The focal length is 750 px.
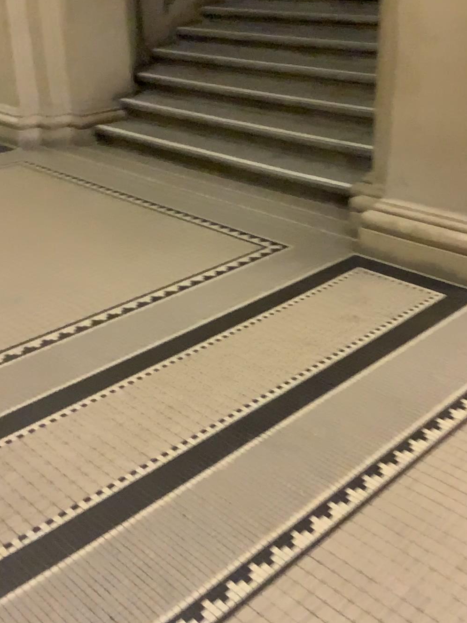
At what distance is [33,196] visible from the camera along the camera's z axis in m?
4.84

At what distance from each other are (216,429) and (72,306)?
1163 millimetres

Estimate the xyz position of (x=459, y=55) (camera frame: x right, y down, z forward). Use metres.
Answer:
(0.98, -1.11, 3.16)

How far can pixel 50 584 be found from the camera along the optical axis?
190 centimetres

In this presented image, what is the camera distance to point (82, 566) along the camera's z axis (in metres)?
1.96

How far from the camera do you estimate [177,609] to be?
5.99 ft

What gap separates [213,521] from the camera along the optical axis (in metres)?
2.08

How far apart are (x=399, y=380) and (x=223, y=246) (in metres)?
1.54

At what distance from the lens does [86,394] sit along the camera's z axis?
2702 millimetres

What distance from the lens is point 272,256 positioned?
383cm

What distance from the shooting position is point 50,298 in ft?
11.3

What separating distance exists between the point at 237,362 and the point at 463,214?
4.43 feet

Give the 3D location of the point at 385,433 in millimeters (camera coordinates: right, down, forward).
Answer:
(487, 388, 2411)

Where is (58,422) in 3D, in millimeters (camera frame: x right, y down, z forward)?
(-585, 368, 2555)

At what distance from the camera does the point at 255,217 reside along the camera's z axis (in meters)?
4.39

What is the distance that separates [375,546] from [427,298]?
1.56 m

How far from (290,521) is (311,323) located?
1187 mm
